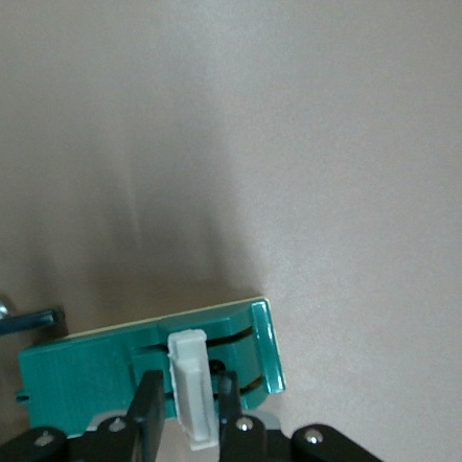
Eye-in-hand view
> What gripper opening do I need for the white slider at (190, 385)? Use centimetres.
1.5 centimetres
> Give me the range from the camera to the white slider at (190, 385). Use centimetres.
15.1 centimetres
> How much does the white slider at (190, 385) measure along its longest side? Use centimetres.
4.4 centimetres
